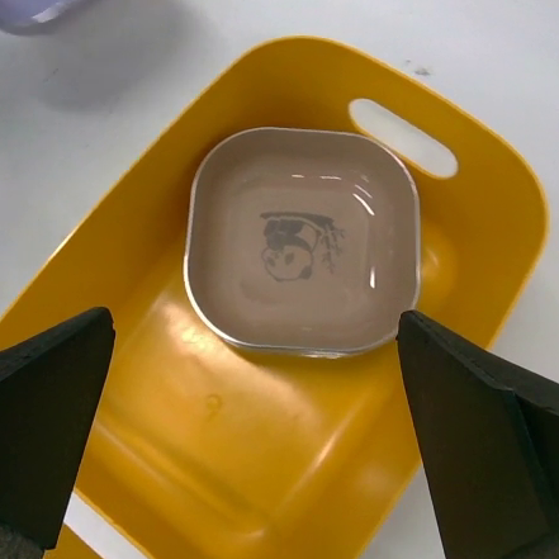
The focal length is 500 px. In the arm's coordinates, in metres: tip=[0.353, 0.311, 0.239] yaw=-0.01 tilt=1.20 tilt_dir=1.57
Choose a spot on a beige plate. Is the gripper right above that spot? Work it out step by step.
Beige plate: at (302, 255)
Going straight down, the gripper lands at: (270, 382)
Offset right in the picture ~ 0.022 m
Offset up in the picture ~ 0.079 m
Picture right, in the arm's axes = (cos(yaw), sin(yaw)) = (cos(-0.01), sin(-0.01)) = (1.000, -0.010)
Picture up, in the arm's axes = (-sin(yaw), cos(yaw)) = (0.010, 1.000)
Move = offset right * picture right + offset up * picture up = 0.022 * (1.000, -0.010) + 0.079 * (0.010, 1.000) = (0.023, 0.079) m
Target = tip + move = (0.353, 0.311) + (0.023, 0.079) = (0.376, 0.390) m
Length of the move = sqrt(0.023**2 + 0.079**2) = 0.082 m
Lined up (within 0.02 m)? 0.082 >= 0.02, so no
